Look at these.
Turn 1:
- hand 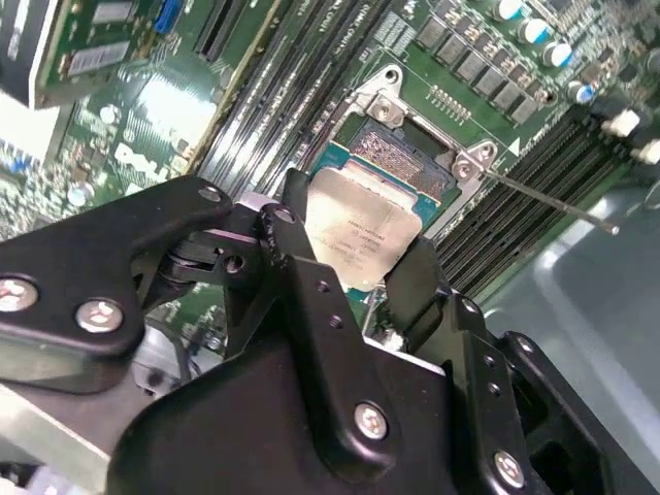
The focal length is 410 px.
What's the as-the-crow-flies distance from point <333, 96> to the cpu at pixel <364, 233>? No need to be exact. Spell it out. three inches
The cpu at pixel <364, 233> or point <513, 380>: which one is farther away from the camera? the cpu at pixel <364, 233>
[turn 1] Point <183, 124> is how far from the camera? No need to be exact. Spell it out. seven inches
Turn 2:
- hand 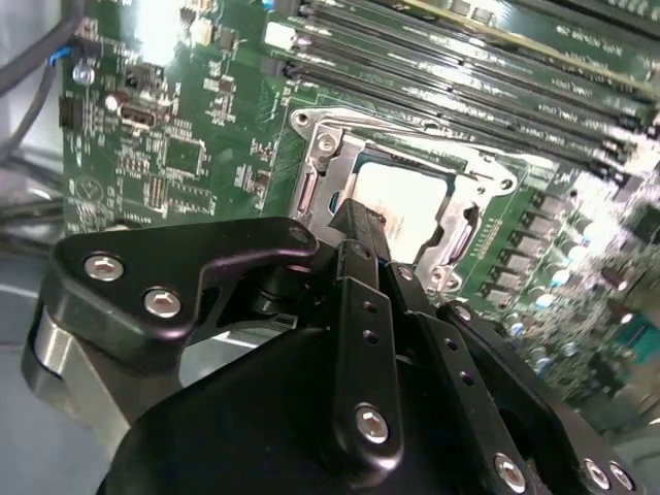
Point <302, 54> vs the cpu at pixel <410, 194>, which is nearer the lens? point <302, 54>
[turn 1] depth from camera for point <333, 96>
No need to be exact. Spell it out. seven inches
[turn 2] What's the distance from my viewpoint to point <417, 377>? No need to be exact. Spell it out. four inches
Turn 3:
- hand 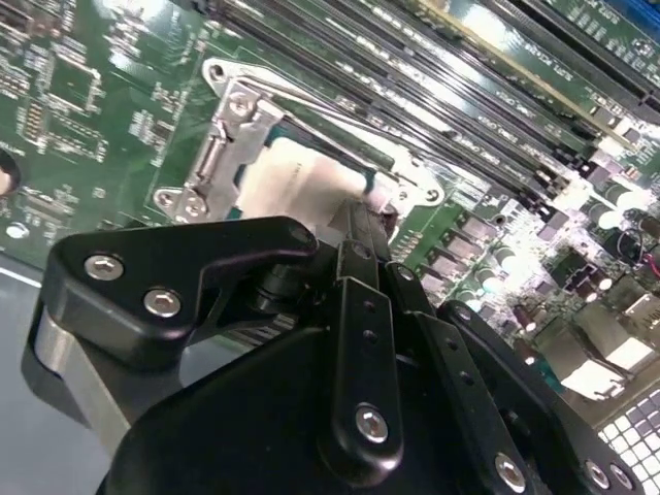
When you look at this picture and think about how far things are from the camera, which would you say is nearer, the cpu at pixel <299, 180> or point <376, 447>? point <376, 447>
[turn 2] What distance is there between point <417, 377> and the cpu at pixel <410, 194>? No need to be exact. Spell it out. four inches
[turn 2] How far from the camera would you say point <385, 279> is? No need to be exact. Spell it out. five inches
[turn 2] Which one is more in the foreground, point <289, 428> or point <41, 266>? point <289, 428>
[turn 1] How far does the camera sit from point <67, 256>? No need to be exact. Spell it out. three inches
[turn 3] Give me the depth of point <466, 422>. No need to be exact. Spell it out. three inches
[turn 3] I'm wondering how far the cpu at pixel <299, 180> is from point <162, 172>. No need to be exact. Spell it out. two inches
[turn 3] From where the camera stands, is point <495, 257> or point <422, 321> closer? point <422, 321>
